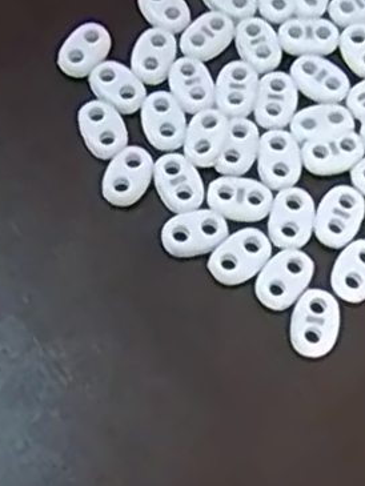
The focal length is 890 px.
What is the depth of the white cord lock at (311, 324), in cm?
29.2
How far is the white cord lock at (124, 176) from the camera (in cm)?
30.9
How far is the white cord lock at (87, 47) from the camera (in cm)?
32.4
